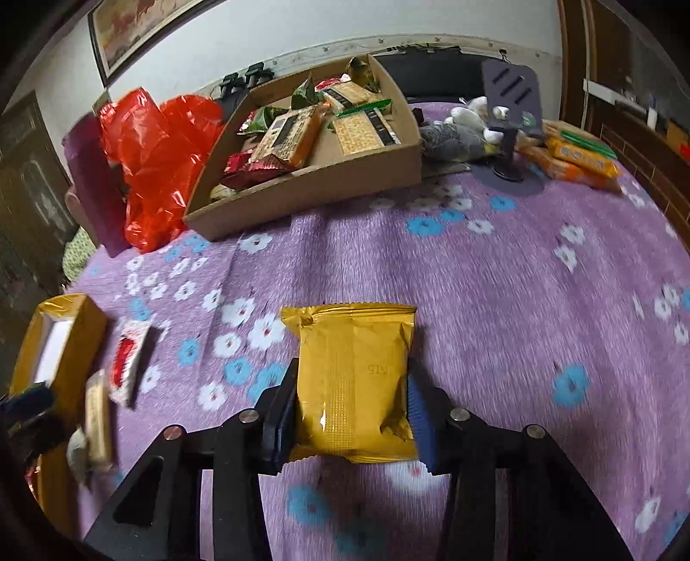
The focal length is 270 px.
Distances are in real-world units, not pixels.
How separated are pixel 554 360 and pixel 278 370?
5.82 inches

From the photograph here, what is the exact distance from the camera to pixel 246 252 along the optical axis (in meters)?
0.198

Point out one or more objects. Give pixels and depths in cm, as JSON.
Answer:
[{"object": "phone stand", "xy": [509, 128], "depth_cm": 18.2}, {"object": "yellow snack packet", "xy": [354, 380], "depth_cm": 9.1}]

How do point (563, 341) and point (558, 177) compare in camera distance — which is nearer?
point (563, 341)

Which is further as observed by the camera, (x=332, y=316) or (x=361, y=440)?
(x=332, y=316)

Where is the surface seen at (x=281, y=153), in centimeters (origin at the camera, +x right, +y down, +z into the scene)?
(-5.8, -11.6, 21.8)

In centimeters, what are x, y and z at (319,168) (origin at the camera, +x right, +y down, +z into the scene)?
(-1.8, -7.5, 16.8)

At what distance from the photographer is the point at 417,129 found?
0.529 feet

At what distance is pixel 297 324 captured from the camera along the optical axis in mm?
119

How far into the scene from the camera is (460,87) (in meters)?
0.894

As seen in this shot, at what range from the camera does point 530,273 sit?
0.451 ft

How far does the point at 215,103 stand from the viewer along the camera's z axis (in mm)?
299

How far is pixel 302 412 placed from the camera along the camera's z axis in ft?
0.280

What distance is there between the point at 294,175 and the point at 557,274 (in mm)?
188

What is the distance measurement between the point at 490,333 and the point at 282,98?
0.434 meters

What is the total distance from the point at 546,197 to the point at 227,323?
28.2 centimetres

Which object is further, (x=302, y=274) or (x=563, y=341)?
(x=302, y=274)

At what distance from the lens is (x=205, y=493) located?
0.304ft
